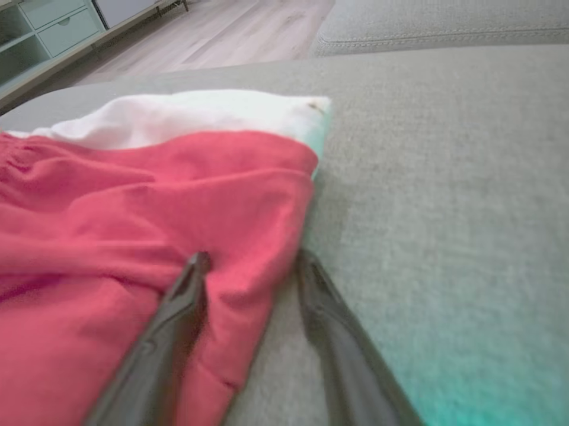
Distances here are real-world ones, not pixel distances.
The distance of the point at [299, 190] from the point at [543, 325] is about 7.5 cm.
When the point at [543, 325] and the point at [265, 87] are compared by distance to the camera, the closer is the point at [543, 325].
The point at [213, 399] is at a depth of 7.0 cm.
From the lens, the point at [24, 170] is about 10.7 cm away.
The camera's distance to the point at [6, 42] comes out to 146.7 cm.
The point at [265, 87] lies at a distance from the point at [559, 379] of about 21.3 cm.
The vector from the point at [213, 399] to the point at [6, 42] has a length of 230.9 cm.
